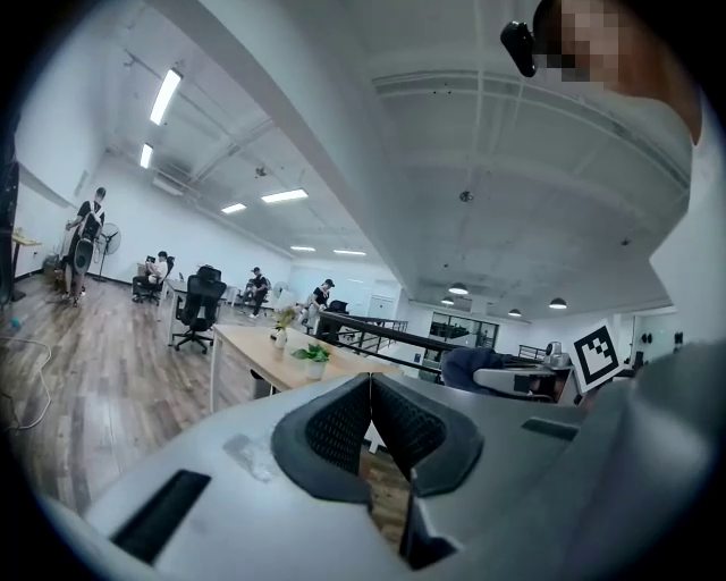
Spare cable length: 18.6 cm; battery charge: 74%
Between the spot at (281, 204) and the spot at (309, 340), what's closest to the camera?
Answer: spot at (309, 340)
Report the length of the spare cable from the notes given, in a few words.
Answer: 18.6 cm
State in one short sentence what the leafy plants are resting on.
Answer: The leafy plants are on a light wooden table.
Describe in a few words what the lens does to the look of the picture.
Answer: Strong fisheye distortion with dark corners
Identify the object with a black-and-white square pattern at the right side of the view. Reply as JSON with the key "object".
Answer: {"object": "fiducial marker"}
Estimate depth: the green plant at (312, 355). In feet, please. Just the number.
Answer: 2.4
depth of the spot at (419, 207)
In feet, please. Just the number.
Answer: 11.1
